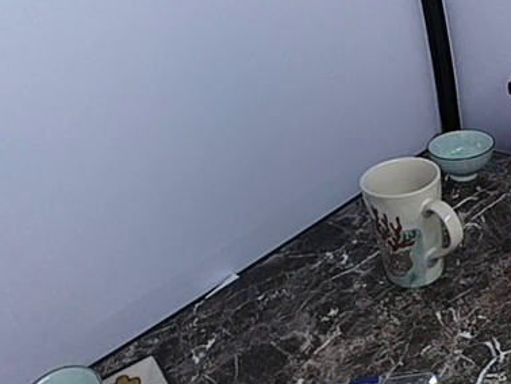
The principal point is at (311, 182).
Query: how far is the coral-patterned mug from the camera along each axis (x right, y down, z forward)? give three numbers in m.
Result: [0.099, 0.023, 0.483]
